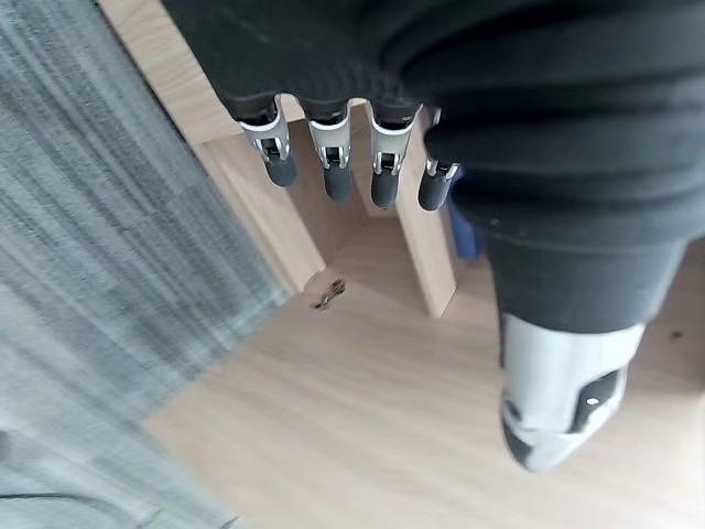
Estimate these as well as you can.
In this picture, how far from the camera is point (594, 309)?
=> roughly 6.2 cm
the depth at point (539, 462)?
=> roughly 8.9 cm
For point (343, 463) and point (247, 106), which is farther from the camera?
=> point (343, 463)
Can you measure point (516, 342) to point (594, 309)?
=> roughly 1.8 cm
